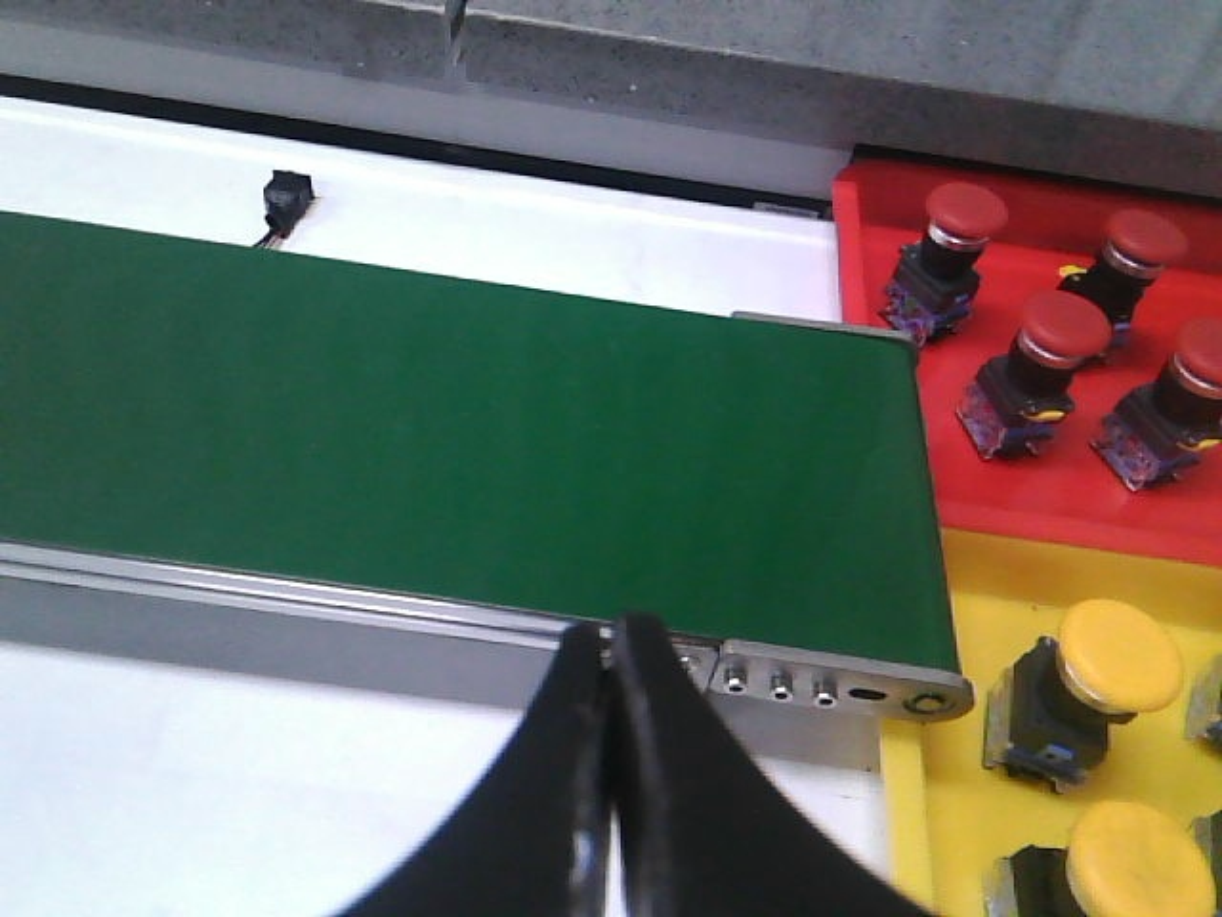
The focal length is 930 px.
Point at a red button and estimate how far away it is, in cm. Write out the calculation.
Location: (961, 209)
Edges: (927, 210), (1007, 210)
Span in pixels = 1007 − 927 = 80 px
Actual span ≈ 3.7 cm
Depth = focal length × actual span / span in pixels = 930 × 3.7 / 80 = 43.0 cm
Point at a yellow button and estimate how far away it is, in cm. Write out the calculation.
Location: (1121, 660)
Edges: (1060, 656), (1179, 656)
Span in pixels = 1179 − 1060 = 119 px
Actual span ≈ 3.5 cm
Depth = focal length × actual span / span in pixels = 930 × 3.5 / 119 = 27.4 cm
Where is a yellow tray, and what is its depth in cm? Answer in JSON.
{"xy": [961, 816], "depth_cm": 32.9}
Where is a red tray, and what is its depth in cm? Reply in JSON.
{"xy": [1062, 497], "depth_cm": 42.8}
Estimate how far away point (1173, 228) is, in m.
0.441
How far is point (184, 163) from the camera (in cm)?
53.0
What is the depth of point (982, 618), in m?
0.383
